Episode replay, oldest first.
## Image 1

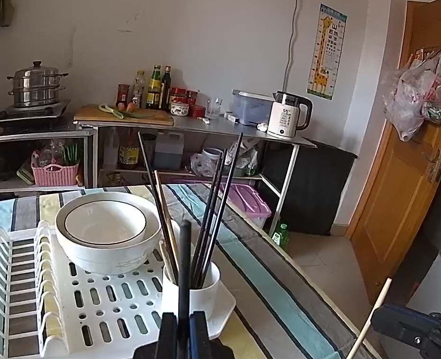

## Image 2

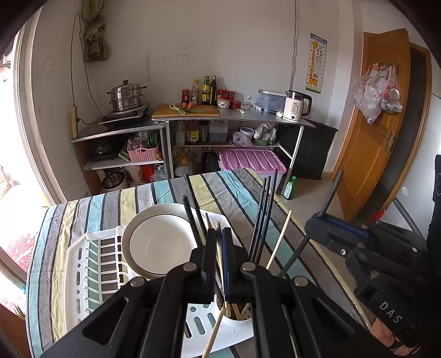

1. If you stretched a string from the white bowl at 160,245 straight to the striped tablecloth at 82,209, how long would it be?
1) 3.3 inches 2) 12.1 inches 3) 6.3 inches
2)
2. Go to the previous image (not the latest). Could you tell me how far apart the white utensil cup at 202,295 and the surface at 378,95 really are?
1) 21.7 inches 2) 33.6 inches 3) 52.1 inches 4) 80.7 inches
4)
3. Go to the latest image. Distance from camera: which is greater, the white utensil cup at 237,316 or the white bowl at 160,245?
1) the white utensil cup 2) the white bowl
2)
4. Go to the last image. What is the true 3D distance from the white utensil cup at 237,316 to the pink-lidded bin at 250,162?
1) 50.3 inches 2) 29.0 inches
1)
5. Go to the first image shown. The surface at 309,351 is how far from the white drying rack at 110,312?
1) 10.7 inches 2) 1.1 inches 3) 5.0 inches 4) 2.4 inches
1)
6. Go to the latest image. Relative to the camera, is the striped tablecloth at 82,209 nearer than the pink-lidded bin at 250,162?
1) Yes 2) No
1)
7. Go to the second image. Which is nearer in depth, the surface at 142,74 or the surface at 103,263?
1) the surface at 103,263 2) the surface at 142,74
1)
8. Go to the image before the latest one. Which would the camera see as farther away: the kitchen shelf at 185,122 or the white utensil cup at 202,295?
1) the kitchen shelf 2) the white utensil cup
1)
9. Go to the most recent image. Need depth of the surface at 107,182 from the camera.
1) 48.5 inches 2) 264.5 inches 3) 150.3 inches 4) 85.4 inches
1)
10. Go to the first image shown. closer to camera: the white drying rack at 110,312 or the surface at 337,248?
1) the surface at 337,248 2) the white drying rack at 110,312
2)
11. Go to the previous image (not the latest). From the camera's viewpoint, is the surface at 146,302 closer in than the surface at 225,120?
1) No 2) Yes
2)
